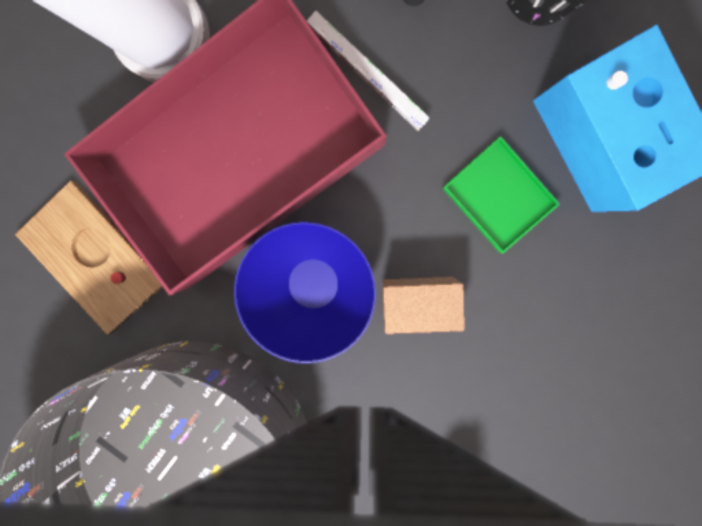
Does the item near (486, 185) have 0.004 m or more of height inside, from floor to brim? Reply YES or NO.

YES

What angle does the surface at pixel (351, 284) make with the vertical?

38°

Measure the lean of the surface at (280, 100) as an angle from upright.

90°

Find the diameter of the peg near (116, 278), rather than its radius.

0.012 m

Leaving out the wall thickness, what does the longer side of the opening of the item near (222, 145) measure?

0.234 m

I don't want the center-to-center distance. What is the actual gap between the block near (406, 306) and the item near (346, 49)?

0.143 m

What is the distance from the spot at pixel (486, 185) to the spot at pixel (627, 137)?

0.122 m

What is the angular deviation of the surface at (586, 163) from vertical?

0°

